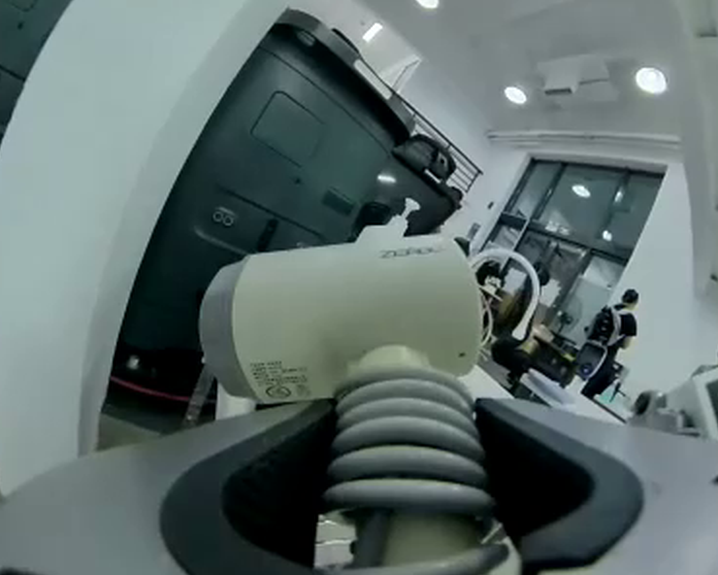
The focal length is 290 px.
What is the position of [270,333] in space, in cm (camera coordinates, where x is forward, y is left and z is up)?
(12.3, 3.7, -1.9)

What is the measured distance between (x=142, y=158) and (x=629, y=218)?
20.395ft

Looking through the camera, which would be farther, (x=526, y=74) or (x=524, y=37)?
(x=526, y=74)

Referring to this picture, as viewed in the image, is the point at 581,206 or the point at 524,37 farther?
the point at 581,206

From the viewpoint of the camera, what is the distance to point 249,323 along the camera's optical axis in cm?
12.3

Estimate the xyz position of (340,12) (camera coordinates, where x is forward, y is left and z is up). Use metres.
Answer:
(4.198, 0.552, 5.124)

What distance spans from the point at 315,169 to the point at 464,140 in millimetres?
6855

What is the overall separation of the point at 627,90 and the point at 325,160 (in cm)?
552.7

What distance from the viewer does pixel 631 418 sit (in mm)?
163

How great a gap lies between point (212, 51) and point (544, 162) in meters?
7.436

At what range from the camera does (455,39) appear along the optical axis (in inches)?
166.48

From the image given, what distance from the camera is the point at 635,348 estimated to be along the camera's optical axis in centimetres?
307.7

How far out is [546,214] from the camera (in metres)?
5.325

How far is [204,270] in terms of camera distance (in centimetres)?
68.4

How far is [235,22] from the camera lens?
0.284 m

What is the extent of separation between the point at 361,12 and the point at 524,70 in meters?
3.375

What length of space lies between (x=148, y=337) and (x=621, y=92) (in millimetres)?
6167

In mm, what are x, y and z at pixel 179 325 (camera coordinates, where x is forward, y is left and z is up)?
(712, 458, -102)

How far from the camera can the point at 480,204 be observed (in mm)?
6541

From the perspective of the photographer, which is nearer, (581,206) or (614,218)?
(614,218)

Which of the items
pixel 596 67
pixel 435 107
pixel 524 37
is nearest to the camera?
pixel 596 67

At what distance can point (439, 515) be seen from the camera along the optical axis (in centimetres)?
7.6

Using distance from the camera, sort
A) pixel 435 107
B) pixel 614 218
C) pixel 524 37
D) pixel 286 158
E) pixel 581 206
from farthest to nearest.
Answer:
1. pixel 435 107
2. pixel 581 206
3. pixel 614 218
4. pixel 524 37
5. pixel 286 158
